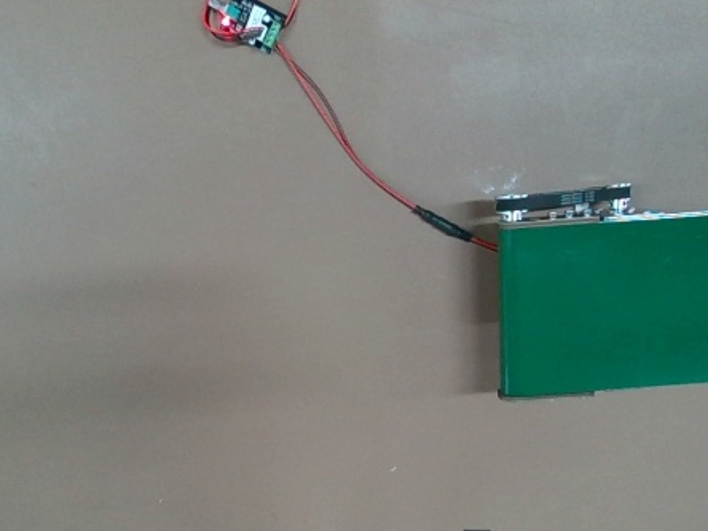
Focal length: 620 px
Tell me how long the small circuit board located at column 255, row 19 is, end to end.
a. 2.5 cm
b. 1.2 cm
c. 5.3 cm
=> c
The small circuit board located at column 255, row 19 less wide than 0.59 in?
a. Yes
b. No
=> b
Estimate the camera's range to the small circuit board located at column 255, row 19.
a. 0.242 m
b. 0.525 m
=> b
